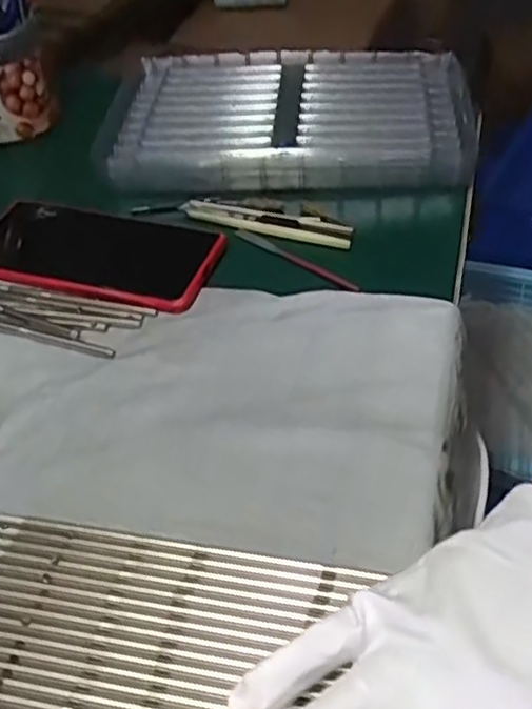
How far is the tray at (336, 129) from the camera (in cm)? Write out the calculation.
Endpoints: (100, 127), (476, 120)
Real size ~ 30.8 cm
Size in pixels = sqrt((476 - 100)**2 + (127 - 120)**2) = 376 px
Focal length ~ 730 px
Depth = focal length * real size / size in pixels = 730 * 30.8 / 376 = 59.8 cm
